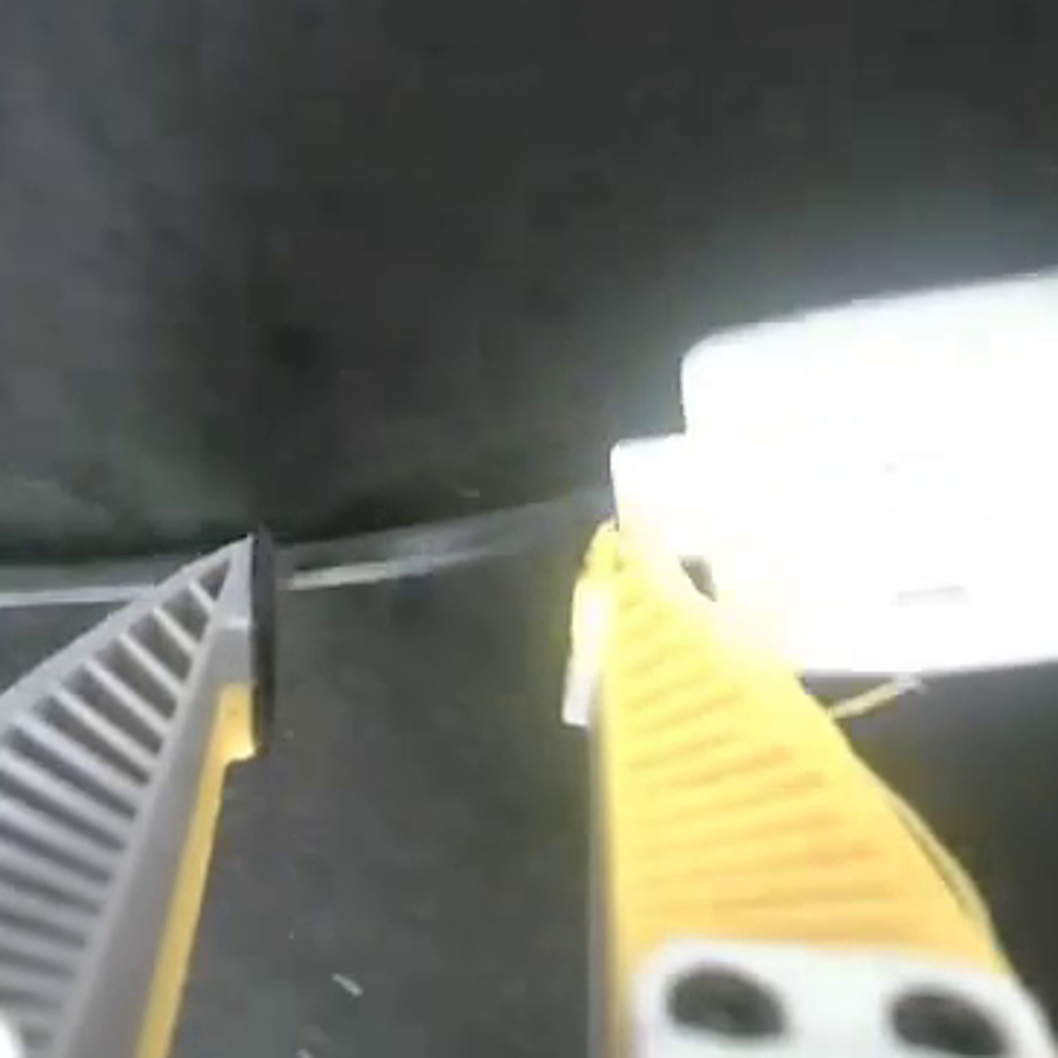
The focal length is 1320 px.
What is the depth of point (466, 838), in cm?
14.2
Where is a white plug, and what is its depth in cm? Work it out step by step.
Location: (1018, 481)
Endpoints: (966, 289), (1001, 665)
Size in pixels = sqrt((1001 - 966)^2 + (665 - 289)^2) = 378 px
True size ≈ 3.4 cm
Distance from the camera = focal length * true size / size in pixels = 1320 * 3.4 / 378 = 11.9 cm
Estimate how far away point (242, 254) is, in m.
0.123
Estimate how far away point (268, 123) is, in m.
0.120
